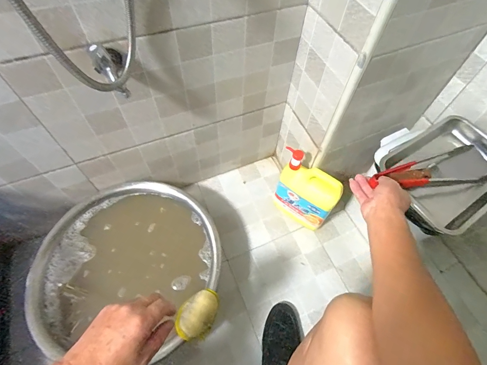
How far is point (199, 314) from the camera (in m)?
0.67
